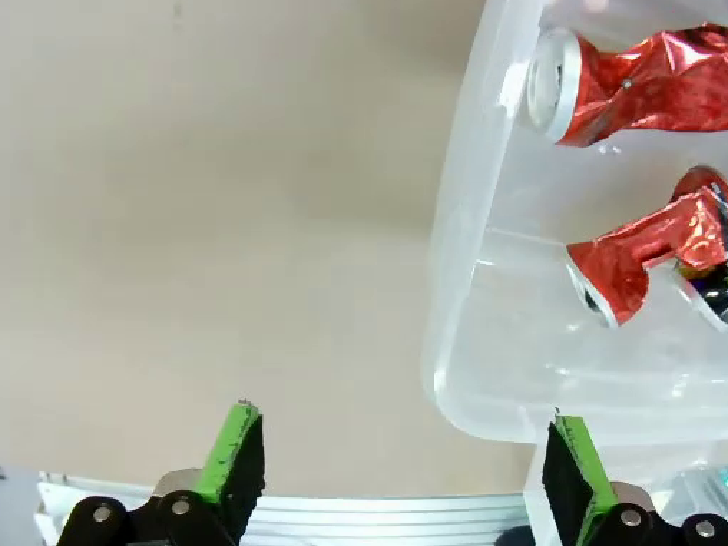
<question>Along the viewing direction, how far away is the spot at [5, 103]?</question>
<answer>309mm</answer>
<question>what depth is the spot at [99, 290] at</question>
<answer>375mm</answer>
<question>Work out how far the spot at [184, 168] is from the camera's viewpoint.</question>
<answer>347mm</answer>
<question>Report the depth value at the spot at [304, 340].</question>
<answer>409mm</answer>
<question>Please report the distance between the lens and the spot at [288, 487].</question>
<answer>472mm</answer>
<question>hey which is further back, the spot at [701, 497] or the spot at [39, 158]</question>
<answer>the spot at [701, 497]</answer>
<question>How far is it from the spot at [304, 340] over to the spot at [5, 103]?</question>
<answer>303mm</answer>
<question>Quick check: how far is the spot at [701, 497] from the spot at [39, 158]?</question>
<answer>799mm</answer>
